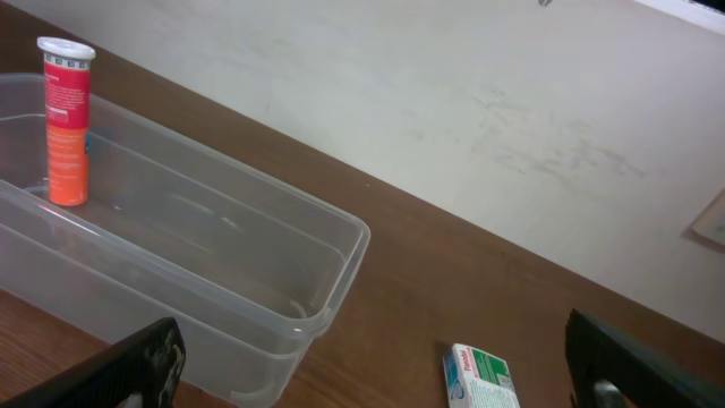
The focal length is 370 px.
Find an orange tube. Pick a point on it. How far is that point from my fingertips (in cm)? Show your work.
Where the fingertips would meet: at (358, 337), depth ~ 9.5 cm
Orange tube: at (69, 56), depth ~ 27.1 cm
Ahead = object depth - fingertip depth = 27.1 - 9.5 = 17.6 cm
Right of the fingertips ~ -21.5 cm
Down from the fingertips ~ -14.4 cm
Straight-line distance = sqrt(ahead**2 + right**2 + down**2) = sqrt(17.6**2 + (-21.5)**2 + (-14.4)**2) = 31.3 cm
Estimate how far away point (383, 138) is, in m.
0.618
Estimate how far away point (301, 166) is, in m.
0.578
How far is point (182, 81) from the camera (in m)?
0.679
